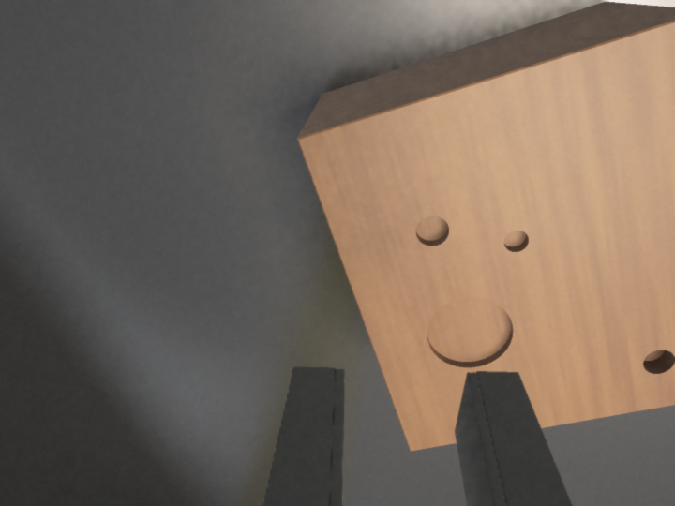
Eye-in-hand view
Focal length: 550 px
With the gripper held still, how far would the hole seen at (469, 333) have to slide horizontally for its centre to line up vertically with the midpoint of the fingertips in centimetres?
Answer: 5.1
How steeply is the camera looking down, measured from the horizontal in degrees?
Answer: 63
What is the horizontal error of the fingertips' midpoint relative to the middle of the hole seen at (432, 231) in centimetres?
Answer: 1.2
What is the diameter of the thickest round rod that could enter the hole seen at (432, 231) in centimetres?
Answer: 1.1
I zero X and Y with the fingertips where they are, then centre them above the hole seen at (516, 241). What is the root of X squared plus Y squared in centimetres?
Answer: 3.9
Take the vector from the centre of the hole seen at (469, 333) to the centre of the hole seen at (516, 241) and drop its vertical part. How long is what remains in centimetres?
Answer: 3.8
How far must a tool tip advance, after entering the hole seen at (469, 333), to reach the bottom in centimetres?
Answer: 0.4
